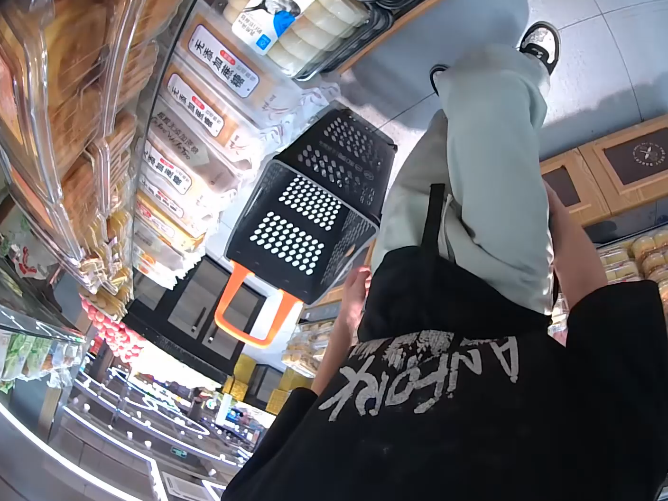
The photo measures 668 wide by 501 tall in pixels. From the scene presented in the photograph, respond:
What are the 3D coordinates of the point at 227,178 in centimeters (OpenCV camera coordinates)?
(-21.1, -14.3, 53.8)

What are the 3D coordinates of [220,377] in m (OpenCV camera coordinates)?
(-0.948, 1.008, 2.089)

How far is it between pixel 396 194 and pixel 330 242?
71.2 cm

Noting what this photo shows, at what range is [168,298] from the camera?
1978 mm

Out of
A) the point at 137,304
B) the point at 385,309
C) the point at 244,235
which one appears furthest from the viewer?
the point at 137,304

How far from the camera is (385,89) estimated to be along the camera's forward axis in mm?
962

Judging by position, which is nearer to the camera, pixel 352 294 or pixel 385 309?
pixel 385 309

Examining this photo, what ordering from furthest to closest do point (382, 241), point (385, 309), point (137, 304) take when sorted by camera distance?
point (137, 304) > point (382, 241) > point (385, 309)

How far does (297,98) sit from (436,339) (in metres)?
0.384

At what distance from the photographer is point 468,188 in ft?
1.139

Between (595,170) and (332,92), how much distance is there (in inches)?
31.78

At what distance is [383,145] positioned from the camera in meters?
1.057

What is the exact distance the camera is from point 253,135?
17.93 inches

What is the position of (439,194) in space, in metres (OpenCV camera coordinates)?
(0.167, -0.092, 0.441)

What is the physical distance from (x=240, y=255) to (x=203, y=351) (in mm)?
1492

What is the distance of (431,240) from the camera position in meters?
0.412

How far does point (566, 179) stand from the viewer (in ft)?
2.267

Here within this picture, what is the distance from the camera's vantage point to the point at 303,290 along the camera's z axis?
3.527 feet

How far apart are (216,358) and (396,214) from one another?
2.155 m

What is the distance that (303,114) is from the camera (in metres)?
0.421

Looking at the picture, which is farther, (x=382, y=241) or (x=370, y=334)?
(x=382, y=241)

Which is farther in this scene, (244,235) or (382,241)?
(244,235)

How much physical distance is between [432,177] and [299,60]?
29.0cm
